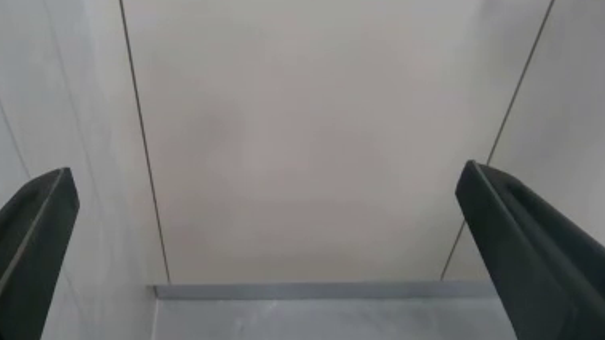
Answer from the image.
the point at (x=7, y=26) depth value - 12 inches
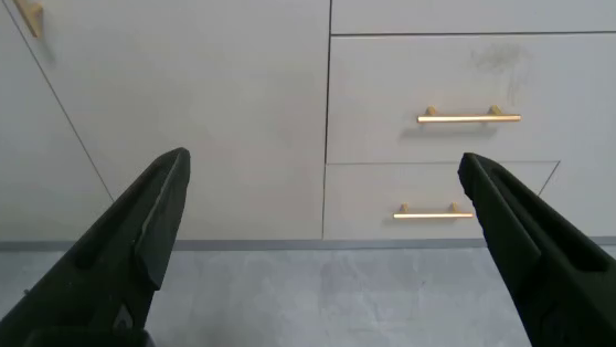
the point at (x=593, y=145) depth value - 26 inches
